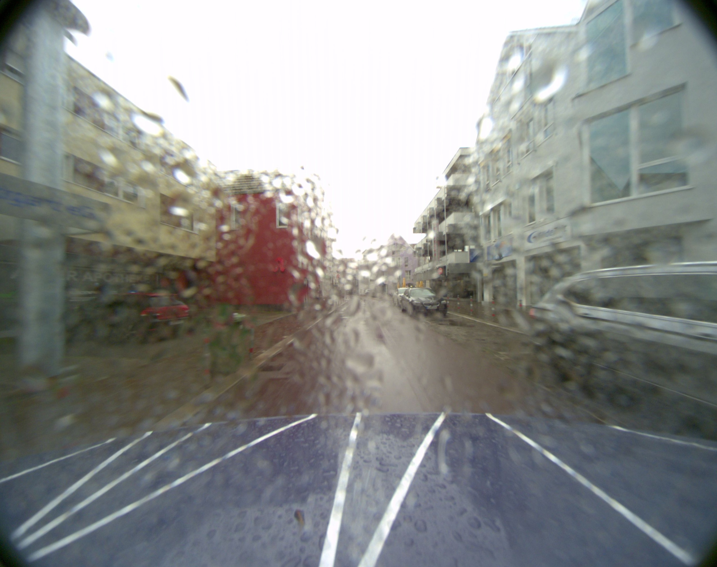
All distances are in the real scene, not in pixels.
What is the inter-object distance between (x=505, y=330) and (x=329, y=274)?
73.9ft

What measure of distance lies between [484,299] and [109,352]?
1924cm

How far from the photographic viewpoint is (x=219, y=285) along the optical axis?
1792 cm

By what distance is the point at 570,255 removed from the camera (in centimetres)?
1210

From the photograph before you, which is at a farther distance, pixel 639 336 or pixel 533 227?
pixel 533 227

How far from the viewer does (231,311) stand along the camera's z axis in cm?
1756

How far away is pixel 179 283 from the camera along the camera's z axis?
17816mm

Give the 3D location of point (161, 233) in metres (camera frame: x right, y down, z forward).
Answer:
(-10.73, -2.83, 13.66)

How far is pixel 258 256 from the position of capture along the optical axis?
17.6 meters

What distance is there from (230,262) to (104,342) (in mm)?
10268

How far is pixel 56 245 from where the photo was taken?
3999 millimetres

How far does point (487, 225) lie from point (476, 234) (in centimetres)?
480

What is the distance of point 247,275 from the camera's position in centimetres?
1770

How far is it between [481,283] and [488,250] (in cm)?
535

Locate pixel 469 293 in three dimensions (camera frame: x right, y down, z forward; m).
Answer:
(10.66, 0.70, 24.55)

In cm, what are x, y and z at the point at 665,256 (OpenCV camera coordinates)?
(1140, -111, 937)

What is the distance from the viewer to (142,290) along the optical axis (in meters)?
12.7

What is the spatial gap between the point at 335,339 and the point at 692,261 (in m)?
9.79

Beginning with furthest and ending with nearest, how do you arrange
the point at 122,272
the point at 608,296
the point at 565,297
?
the point at 122,272
the point at 565,297
the point at 608,296

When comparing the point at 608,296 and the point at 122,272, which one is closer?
the point at 608,296

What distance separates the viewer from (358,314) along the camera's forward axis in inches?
618

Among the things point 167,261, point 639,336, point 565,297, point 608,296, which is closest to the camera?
point 639,336

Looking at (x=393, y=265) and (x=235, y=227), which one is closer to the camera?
(x=235, y=227)
